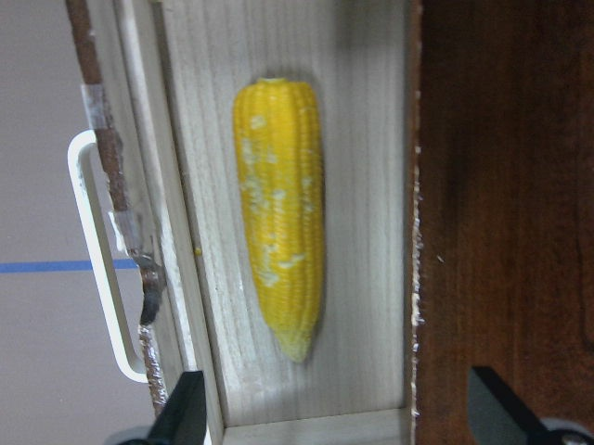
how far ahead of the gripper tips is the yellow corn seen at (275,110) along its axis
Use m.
0.080 m
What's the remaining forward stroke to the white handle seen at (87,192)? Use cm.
9.4 cm
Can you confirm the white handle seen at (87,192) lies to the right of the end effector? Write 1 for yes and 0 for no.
0
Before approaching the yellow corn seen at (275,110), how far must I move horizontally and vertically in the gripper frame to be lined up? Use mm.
26 mm left; 109 mm up
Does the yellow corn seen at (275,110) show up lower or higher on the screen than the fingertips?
higher
